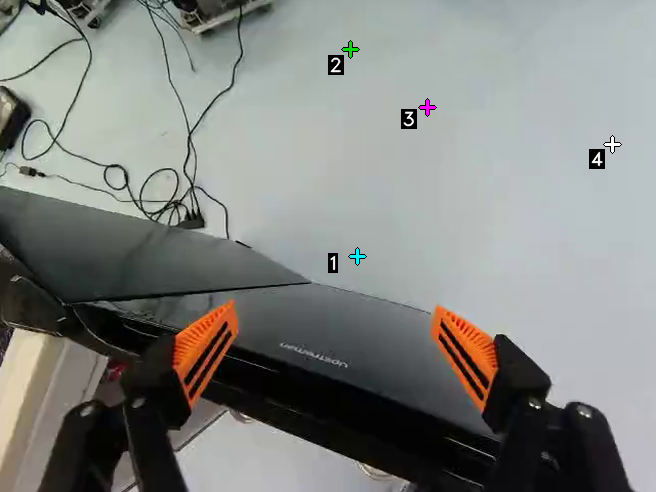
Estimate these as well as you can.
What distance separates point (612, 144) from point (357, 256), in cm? 98.1 centimeters
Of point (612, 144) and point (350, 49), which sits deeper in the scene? point (350, 49)
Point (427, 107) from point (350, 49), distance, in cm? 44.3 centimeters
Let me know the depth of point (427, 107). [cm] 97.1 centimeters
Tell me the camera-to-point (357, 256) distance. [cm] 97.8 centimeters
